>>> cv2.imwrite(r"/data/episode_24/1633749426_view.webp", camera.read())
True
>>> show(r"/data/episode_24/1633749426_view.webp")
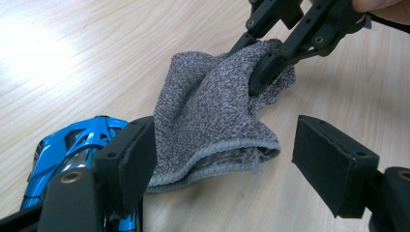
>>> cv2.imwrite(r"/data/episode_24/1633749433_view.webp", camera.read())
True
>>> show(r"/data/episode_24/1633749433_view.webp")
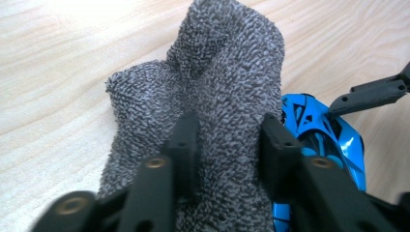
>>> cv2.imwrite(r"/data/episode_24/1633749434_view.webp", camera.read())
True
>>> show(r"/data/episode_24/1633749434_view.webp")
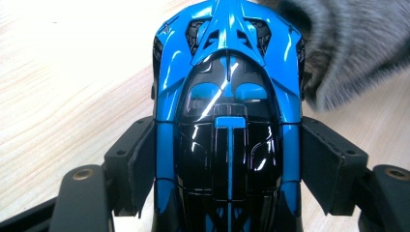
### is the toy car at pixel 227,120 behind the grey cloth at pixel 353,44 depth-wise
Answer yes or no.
no

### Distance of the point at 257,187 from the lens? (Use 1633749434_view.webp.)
The depth at the point at 257,187 is 7.1cm.

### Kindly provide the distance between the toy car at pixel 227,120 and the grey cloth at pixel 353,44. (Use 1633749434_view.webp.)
The straight-line distance between the toy car at pixel 227,120 and the grey cloth at pixel 353,44 is 10.3cm.

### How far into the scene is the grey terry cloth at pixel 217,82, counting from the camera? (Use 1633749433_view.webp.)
The camera is separated from the grey terry cloth at pixel 217,82 by 8.5cm.

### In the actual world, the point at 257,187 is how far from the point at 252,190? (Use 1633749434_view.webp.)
From the point at 257,187 to the point at 252,190 it is 0.2cm.

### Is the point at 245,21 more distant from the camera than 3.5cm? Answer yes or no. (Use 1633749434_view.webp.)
yes

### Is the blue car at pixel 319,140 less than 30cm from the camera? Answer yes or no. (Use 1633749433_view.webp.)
yes

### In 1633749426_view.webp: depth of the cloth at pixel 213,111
The photo places the cloth at pixel 213,111 at a depth of 13.5cm.

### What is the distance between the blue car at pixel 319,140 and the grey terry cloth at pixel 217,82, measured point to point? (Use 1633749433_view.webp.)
The blue car at pixel 319,140 and the grey terry cloth at pixel 217,82 sit about 8.2cm from each other.

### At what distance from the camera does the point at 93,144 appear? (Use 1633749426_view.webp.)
In camera coordinates, the point at 93,144 has a depth of 14.4cm.

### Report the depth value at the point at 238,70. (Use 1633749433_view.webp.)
The estimated depth of the point at 238,70 from the camera is 8.3cm.

